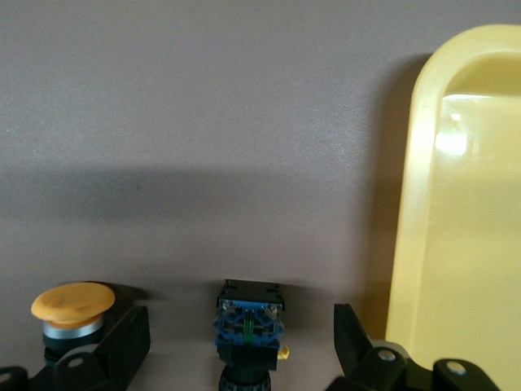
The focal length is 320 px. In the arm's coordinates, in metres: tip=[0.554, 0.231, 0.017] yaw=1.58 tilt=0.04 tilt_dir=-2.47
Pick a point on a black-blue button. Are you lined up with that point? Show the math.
Black-blue button: pixel (248, 322)
Spot straight below the gripper: (241, 311)
Error right in the picture ≈ 0.004 m
Error up in the picture ≈ -0.004 m
Picture right, in the arm's axes = (cos(yaw), sin(yaw)) = (cos(1.58), sin(1.58)) = (-0.009, 1.000)
Picture up, in the arm's axes = (-sin(yaw), cos(yaw)) = (-1.000, -0.009)
Move = error right × picture right + error up × picture up = 0.004 × (-0.009, 1.000) + (-0.004) × (-1.000, -0.009) = (0.004, 0.004) m
Goal = tip + move = (0.554, 0.231) + (0.004, 0.004) = (0.558, 0.235) m
Distance to move = √(0.004² + 0.004²) = 0.006 m
Lined up (within 0.02 m)? 0.006 < 0.02, so yes
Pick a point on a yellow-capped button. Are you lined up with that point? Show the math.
Yellow-capped button: pixel (72, 304)
Spot straight below the gripper: (241, 311)
Error right in the picture ≈ -0.088 m
Error up in the picture ≈ 0.006 m
Picture right, in the arm's axes = (cos(yaw), sin(yaw)) = (cos(1.58), sin(1.58)) = (-0.009, 1.000)
Picture up, in the arm's axes = (-sin(yaw), cos(yaw)) = (-1.000, -0.009)
Move = error right × picture right + error up × picture up = -0.088 × (-0.009, 1.000) + 0.006 × (-1.000, -0.009) = (-0.005, -0.088) m
Goal = tip + move = (0.554, 0.231) + (-0.005, -0.088) = (0.549, 0.143) m
Distance to move = √((-0.005)² + (-0.088)²) = 0.088 m
Lined up (within 0.02 m)? 0.088 ≥ 0.02, so no
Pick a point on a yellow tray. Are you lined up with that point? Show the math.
Yellow tray: pixel (455, 244)
Spot straight below the gripper: (241, 311)
Error right in the picture ≈ 0.123 m
Error up in the picture ≈ 0.030 m
Picture right, in the arm's axes = (cos(yaw), sin(yaw)) = (cos(1.58), sin(1.58)) = (-0.009, 1.000)
Picture up, in the arm's axes = (-sin(yaw), cos(yaw)) = (-1.000, -0.009)
Move = error right × picture right + error up × picture up = 0.123 × (-0.009, 1.000) + 0.030 × (-1.000, -0.009) = (-0.031, 0.123) m
Goal = tip + move = (0.554, 0.231) + (-0.031, 0.123) = (0.523, 0.354) m
Distance to move = √((-0.031)² + 0.123²) = 0.127 m
Lined up (within 0.02 m)? 0.127 ≥ 0.02, so no
